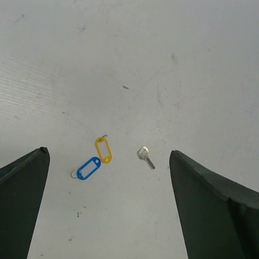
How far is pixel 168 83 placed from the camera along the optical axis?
497 millimetres

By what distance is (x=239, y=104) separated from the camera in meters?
0.603

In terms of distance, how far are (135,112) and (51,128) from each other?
159 millimetres

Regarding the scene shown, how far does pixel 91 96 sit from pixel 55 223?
8.65 inches

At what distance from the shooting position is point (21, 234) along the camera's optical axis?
107mm

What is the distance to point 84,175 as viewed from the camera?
0.418m

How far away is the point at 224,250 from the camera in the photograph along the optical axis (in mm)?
75

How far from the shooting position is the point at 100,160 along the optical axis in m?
0.433

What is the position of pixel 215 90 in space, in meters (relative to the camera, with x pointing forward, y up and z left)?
(0.562, 0.087, -0.194)

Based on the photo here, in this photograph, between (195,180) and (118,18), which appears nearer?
(195,180)

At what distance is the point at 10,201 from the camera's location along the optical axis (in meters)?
0.097

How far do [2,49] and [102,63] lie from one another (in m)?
0.161

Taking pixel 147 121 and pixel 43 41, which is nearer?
pixel 43 41

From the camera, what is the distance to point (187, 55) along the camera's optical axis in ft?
1.697

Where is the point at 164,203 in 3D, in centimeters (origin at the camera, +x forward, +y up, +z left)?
(50.6, -15.1, -7.1)

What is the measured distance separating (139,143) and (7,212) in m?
0.382

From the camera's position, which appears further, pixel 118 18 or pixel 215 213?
pixel 118 18

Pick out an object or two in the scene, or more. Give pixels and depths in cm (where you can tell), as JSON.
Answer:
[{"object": "yellow keyring", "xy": [103, 149]}, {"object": "blue tag", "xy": [87, 167], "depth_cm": 42.0}, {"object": "key", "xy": [146, 156], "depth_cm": 47.9}, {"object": "desk", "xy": [217, 49], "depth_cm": 56.0}]
